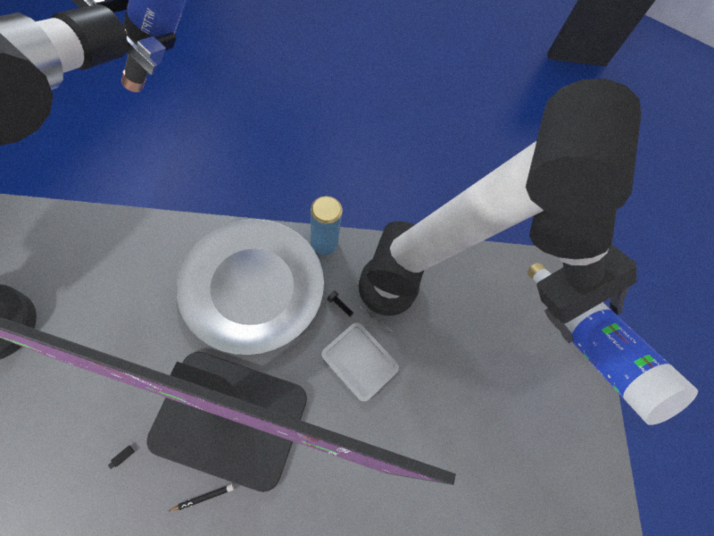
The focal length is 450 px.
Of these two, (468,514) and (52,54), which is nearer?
(52,54)

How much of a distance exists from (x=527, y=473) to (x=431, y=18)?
2449 mm

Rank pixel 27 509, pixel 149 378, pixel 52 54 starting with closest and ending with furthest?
pixel 149 378
pixel 52 54
pixel 27 509

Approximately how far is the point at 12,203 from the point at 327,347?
65.8cm

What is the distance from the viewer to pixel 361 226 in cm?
193.2

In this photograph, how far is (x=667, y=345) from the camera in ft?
6.072

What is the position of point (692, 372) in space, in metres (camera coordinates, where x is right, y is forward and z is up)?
(1.353, 1.815, -0.420)

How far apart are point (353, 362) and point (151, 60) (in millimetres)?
542

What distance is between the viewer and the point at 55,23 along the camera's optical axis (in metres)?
0.476

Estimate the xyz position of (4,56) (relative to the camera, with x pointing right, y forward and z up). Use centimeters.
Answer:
(-30.8, 39.2, 18.4)

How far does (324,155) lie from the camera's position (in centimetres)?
205.7

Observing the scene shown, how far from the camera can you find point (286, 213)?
192.2cm

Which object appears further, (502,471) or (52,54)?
(502,471)

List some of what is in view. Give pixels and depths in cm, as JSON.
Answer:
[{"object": "bottle", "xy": [147, 26], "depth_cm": 57.2}, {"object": "bolt", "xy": [339, 303], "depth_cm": 81.6}, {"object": "can", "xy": [325, 224], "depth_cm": 75.2}, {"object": "plug", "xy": [121, 456], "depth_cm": 69.5}]

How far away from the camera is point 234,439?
716 mm

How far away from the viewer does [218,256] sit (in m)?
0.838

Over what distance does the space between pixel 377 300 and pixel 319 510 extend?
0.348 meters

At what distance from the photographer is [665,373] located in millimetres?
588
